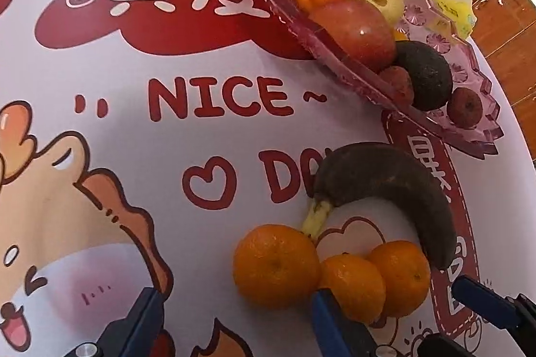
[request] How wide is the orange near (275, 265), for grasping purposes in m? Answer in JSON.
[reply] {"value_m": 0.039}
